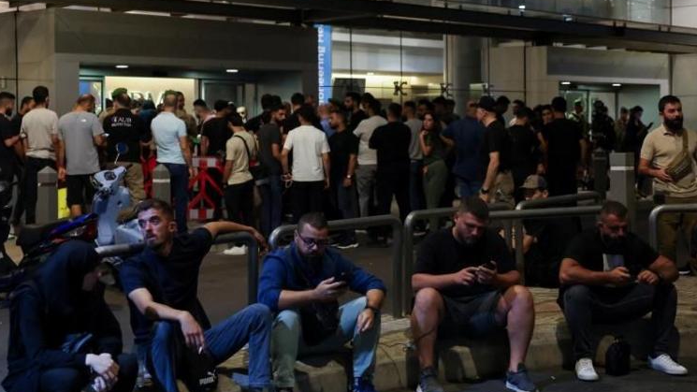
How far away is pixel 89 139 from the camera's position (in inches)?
566

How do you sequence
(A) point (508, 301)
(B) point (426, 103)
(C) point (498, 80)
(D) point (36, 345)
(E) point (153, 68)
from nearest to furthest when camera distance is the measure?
1. (D) point (36, 345)
2. (A) point (508, 301)
3. (B) point (426, 103)
4. (E) point (153, 68)
5. (C) point (498, 80)

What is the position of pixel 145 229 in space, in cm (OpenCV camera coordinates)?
(-121, 20, 726)

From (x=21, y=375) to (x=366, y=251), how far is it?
738cm

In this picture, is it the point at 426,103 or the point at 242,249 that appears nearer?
the point at 242,249

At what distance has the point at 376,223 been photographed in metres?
8.92

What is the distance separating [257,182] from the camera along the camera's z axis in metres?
15.4

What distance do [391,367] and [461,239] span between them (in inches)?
39.8

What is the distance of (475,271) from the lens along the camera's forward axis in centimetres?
829

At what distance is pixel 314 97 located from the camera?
21.4 m

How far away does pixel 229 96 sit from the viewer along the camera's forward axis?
21.7 m

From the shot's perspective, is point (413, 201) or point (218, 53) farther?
point (218, 53)

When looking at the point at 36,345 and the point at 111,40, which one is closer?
the point at 36,345

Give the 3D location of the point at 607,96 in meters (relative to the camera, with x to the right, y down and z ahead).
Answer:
(6.76, -2.59, 31.61)

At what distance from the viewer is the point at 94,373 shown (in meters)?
6.31

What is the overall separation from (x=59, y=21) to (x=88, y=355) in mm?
12628

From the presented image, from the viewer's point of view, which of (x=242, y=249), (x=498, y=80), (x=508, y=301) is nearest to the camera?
(x=508, y=301)

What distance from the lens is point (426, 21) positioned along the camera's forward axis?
22.7 meters

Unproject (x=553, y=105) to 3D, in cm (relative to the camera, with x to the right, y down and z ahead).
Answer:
(261, -115, 1543)

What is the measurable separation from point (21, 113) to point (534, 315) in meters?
10.5

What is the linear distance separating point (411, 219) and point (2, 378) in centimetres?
312

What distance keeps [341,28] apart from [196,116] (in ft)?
16.2

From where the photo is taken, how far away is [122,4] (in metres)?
18.8
